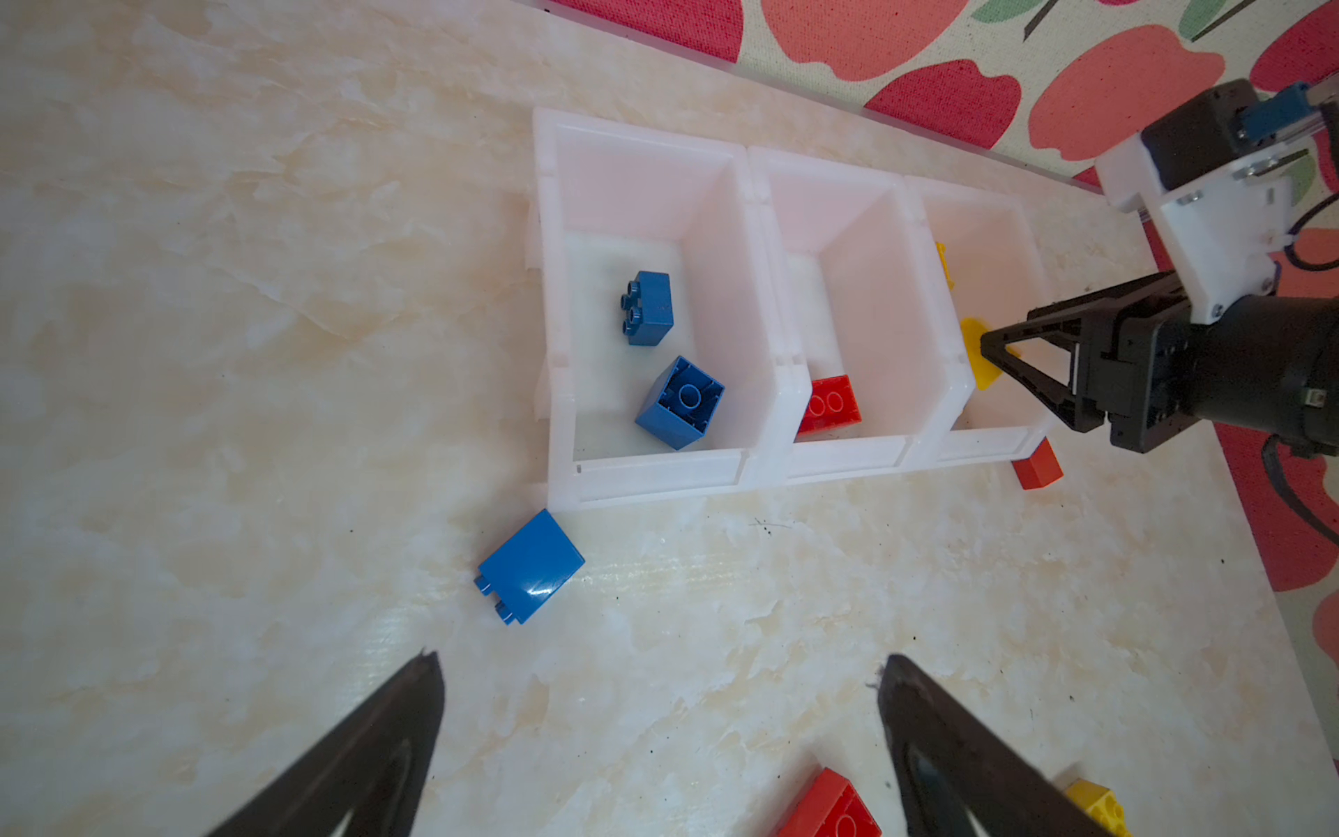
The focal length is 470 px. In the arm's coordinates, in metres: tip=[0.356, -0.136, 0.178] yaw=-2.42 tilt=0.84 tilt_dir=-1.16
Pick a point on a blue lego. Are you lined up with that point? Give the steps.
Blue lego: at (531, 576)
Going straight down, the gripper lands at: (551, 617)
Offset right in the image ≈ -0.015 m
Offset up in the image ≈ 0.020 m
Image right, in the arm's axes = (cos(yaw), sin(yaw)) = (cos(-2.42), sin(-2.42)) = (-0.751, -0.661)
Image up, in the arm's axes = (-sin(yaw), cos(yaw)) = (0.661, -0.751)
Move = offset right × image right + offset up × image up = -0.015 × (-0.751, -0.661) + 0.020 × (0.661, -0.751) = (0.024, -0.005) m
Target = tip + move = (0.356, -0.136) + (0.024, -0.005) = (0.380, -0.141) m
Length of the move = √(0.024² + (-0.005)²) = 0.025 m
Lined up (within 0.02 m)? 0.025 ≥ 0.02, so no
